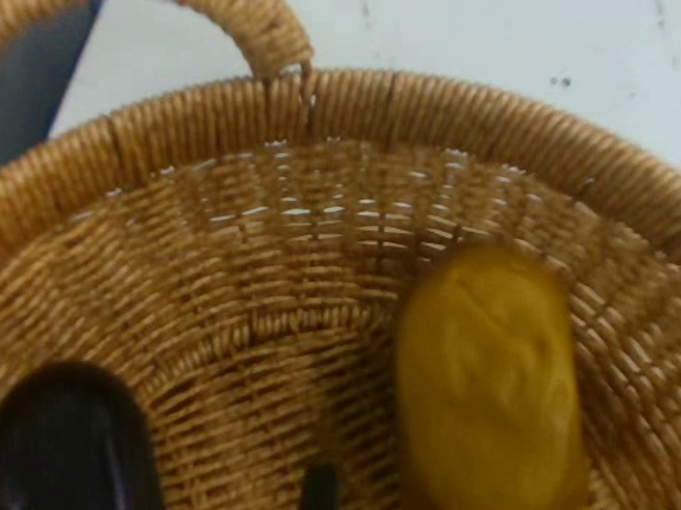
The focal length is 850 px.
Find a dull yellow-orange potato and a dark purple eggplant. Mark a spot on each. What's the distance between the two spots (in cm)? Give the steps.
Dull yellow-orange potato: pixel (494, 460), depth ~ 20.3 cm
Dark purple eggplant: pixel (80, 506), depth ~ 22.0 cm
Offset across the image ~ 10.5 cm
Depth offset = 22.0 - 20.3 = 1.7 cm
Distance = sqrt(offset across the image**2 + depth offset**2) = sqrt(10.5**2 + 1.7**2) = 10.6 cm
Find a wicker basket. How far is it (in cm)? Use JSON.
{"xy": [218, 242], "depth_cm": 25.7}
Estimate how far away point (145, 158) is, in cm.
22.9
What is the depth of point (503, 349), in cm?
20.4
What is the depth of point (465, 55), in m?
0.326
